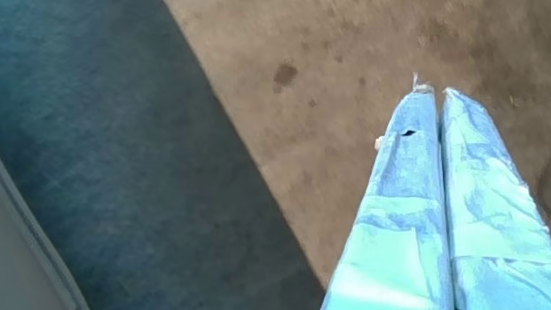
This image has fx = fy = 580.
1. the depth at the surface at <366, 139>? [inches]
~22.3 inches
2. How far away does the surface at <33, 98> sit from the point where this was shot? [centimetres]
~63.6 centimetres
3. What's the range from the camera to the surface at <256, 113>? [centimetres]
~58.8 centimetres
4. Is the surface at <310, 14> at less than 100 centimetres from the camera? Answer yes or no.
yes
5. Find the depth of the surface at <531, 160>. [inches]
~21.0 inches
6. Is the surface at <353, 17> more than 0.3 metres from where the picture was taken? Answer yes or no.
yes
